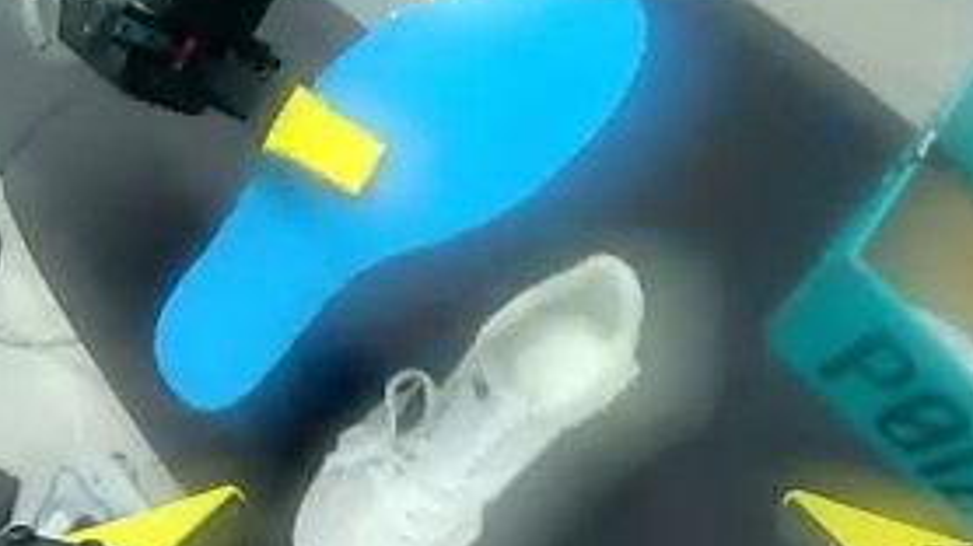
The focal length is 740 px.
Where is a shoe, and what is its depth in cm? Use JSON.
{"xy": [411, 481], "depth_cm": 42.0}
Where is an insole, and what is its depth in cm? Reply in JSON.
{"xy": [488, 85], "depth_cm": 25.5}
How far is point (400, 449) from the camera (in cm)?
43.3
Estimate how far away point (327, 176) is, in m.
0.258
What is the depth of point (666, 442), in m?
0.530
